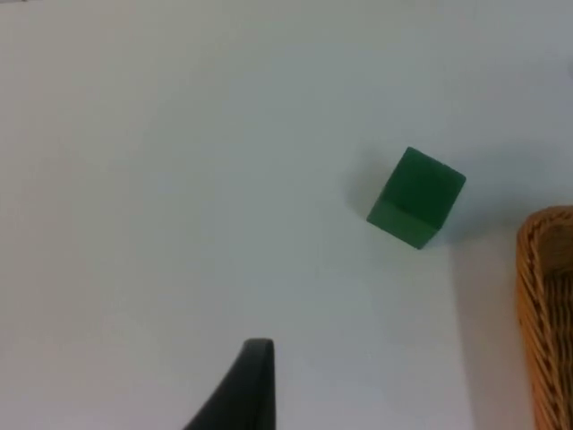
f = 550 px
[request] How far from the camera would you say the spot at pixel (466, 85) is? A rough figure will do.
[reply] Roughly 49 centimeters
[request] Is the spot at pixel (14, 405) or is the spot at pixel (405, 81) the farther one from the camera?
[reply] The spot at pixel (405, 81)
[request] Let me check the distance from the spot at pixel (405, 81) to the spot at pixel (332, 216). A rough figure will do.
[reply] Roughly 15 centimeters
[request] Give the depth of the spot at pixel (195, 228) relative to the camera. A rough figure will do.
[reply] Roughly 42 centimeters
